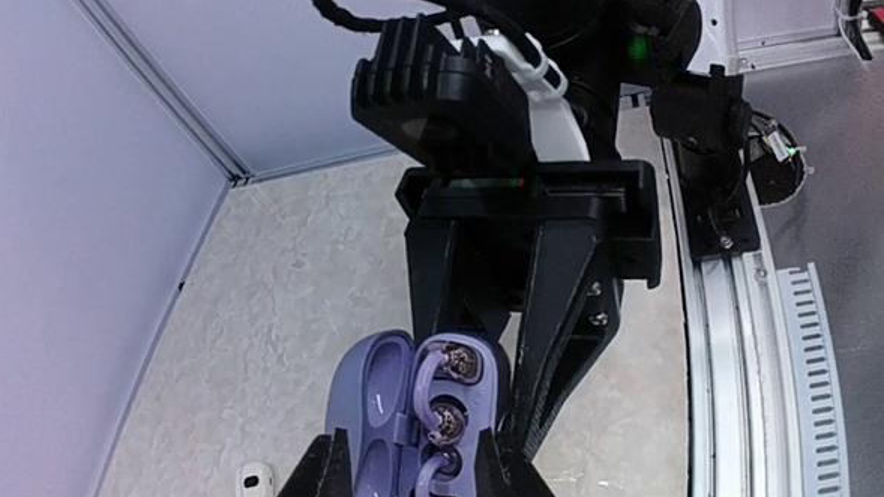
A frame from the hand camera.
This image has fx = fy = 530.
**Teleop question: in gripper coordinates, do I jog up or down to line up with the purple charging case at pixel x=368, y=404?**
down

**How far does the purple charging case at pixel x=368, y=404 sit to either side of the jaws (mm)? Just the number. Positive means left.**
11

